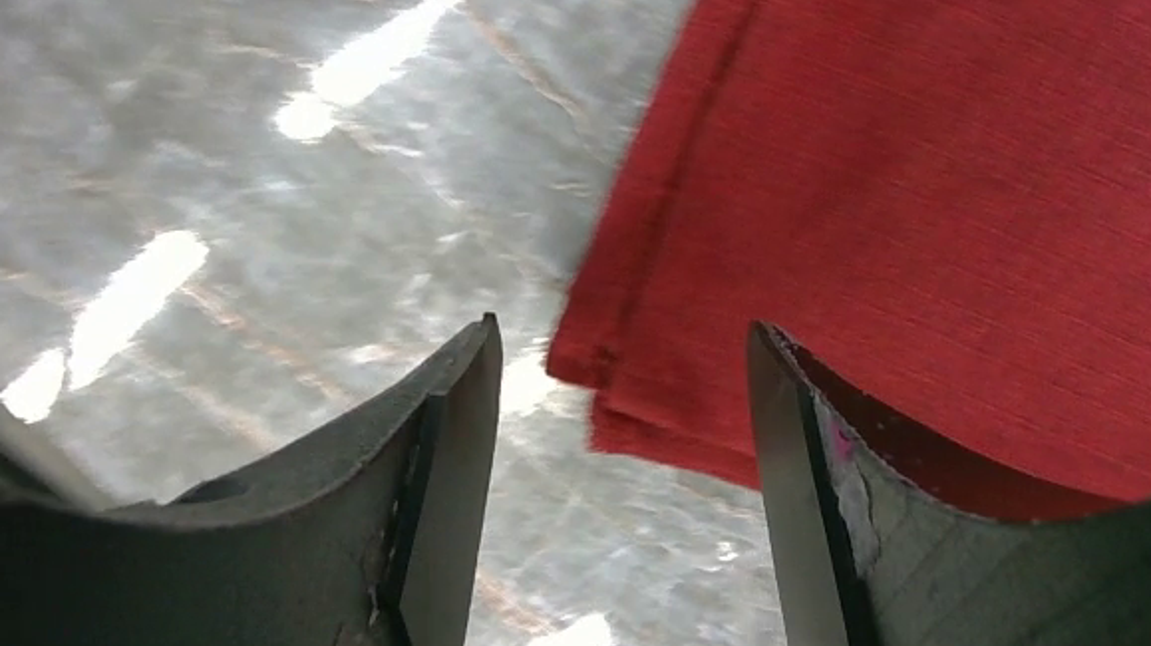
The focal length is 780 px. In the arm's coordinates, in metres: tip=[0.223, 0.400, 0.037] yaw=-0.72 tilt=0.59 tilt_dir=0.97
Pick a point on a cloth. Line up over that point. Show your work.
Cloth: at (957, 132)
Spot straight below the gripper: (630, 302)
Error right in the picture ~ 0.064 m
Error up in the picture ~ 0.038 m
Picture right, in the arm's axes = (cos(yaw), sin(yaw)) = (cos(-0.72), sin(-0.72)) = (0.752, -0.659)
Picture up, in the arm's axes = (-sin(yaw), cos(yaw)) = (0.659, 0.752)
Move = error right * picture right + error up * picture up = 0.064 * (0.752, -0.659) + 0.038 * (0.659, 0.752) = (0.073, -0.014) m
Goal = tip + move = (0.223, 0.400) + (0.073, -0.014) = (0.296, 0.386) m
Length of the move = sqrt(0.073**2 + (-0.014)**2) = 0.074 m
Lined up already (within 0.02 m)? 0.074 >= 0.02, so no
